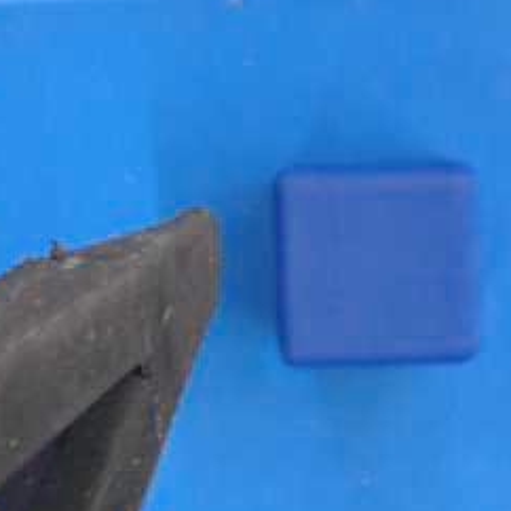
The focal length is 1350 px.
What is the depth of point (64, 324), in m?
0.119
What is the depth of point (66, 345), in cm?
11.8
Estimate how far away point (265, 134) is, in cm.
30.3
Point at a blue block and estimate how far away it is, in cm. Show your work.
Location: (376, 260)
Edges: (278, 265), (479, 260)
Size in pixels = sqrt((479 - 278)**2 + (265 - 260)**2) = 201 px
Actual size ~ 4.0 cm
Depth = focal length * actual size / size in pixels = 1350 * 4.0 / 201 = 26.9 cm
